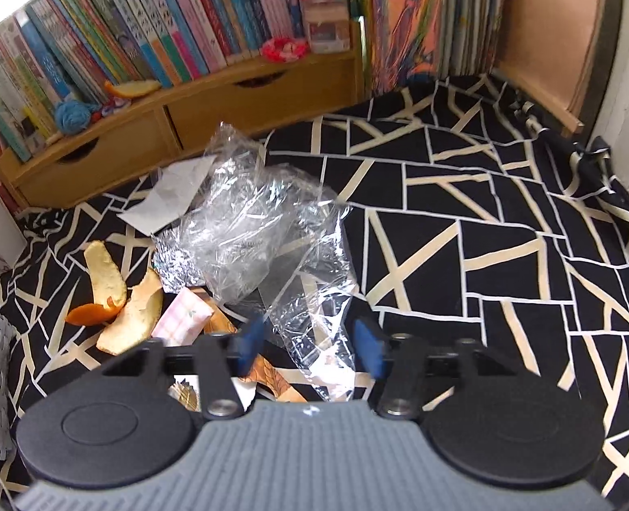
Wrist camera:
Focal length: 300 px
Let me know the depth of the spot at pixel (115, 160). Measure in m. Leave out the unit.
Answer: 0.296
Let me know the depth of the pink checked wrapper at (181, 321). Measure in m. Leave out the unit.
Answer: 0.170
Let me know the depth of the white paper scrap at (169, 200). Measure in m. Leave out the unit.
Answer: 0.271
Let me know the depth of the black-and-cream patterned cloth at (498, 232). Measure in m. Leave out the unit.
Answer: 0.215
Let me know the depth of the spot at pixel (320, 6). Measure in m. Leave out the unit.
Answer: 0.253
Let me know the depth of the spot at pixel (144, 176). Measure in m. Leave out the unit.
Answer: 0.306
